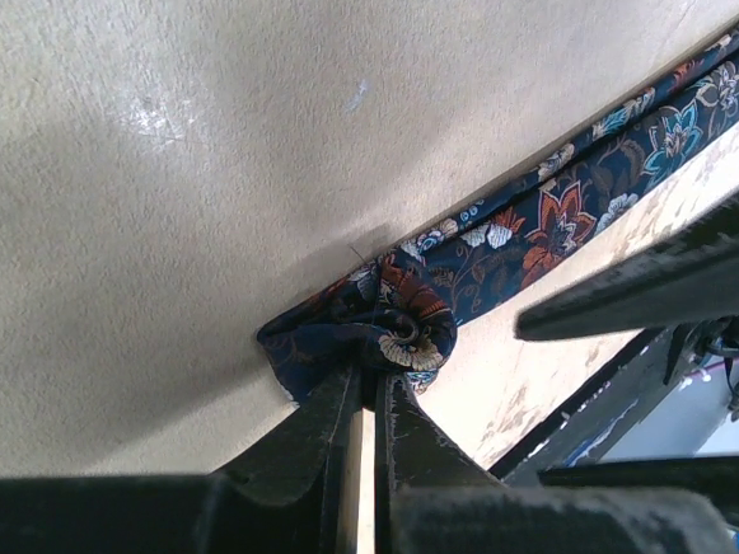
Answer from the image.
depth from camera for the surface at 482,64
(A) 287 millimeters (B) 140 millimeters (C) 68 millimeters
(B)

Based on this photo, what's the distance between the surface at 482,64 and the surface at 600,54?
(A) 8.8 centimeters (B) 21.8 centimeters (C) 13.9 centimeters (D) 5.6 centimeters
(D)

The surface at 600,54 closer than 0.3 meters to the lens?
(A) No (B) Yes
(B)

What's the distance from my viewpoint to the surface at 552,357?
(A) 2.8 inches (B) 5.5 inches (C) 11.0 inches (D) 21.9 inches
(C)

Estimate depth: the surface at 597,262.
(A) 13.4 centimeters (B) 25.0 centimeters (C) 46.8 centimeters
(B)

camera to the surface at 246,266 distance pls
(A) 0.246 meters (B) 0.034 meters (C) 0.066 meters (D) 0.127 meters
(D)

